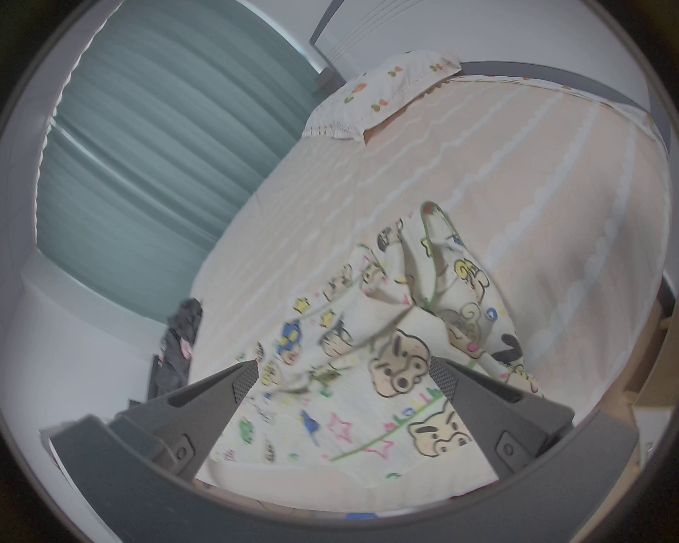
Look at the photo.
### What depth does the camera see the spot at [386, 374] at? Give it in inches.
4.6 inches

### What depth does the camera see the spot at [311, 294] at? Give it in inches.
10.2 inches

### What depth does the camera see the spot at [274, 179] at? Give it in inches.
34.2 inches

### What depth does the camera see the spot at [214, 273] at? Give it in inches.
33.9 inches

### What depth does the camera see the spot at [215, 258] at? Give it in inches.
41.0 inches

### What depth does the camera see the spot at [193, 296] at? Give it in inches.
44.1 inches

